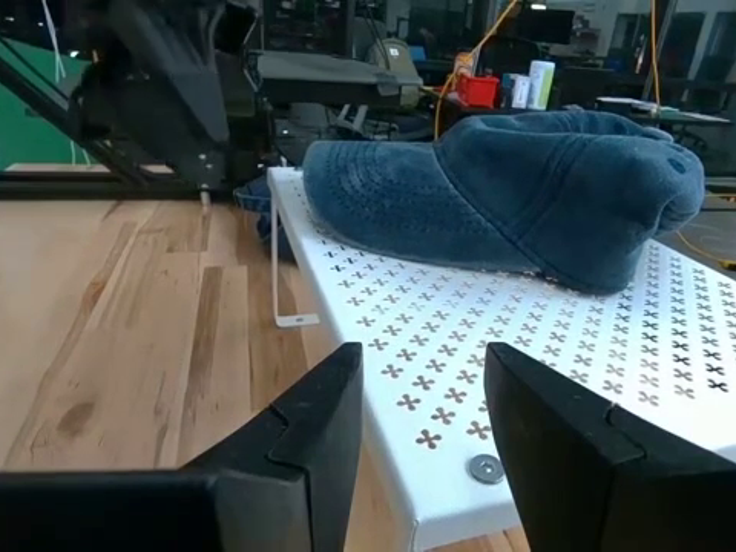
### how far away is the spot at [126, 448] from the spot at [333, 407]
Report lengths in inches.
11.1 inches

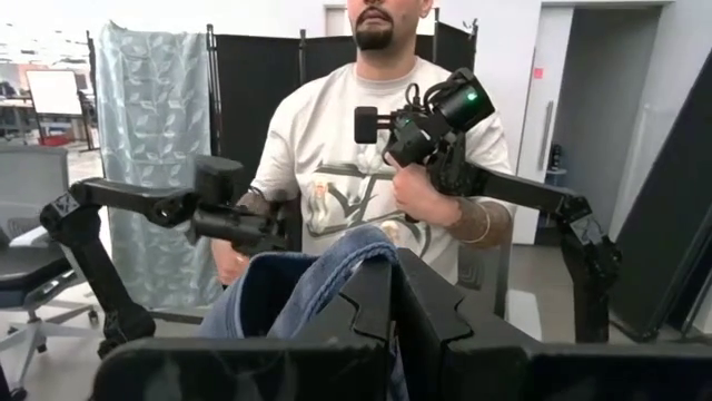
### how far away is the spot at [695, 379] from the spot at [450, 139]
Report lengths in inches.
20.1 inches

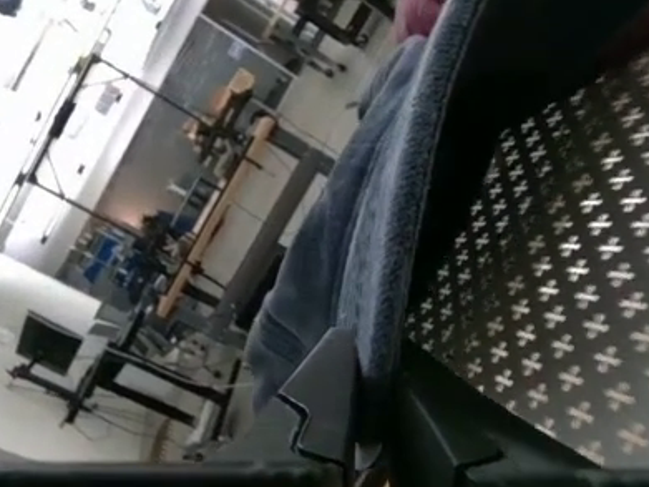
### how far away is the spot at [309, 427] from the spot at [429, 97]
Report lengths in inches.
2.1 inches

